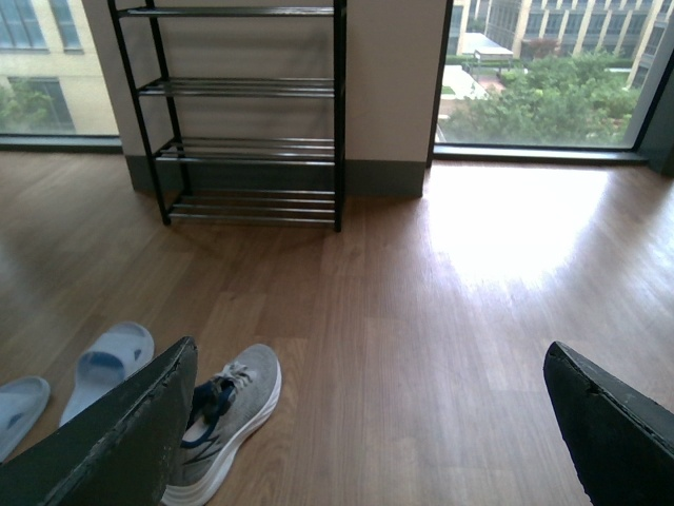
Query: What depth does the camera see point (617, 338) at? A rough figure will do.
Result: 0.80 m
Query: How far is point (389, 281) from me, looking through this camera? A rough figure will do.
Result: 0.94 m
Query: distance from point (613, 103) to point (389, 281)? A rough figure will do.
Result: 1.28 m
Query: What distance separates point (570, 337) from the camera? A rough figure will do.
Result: 0.80 m
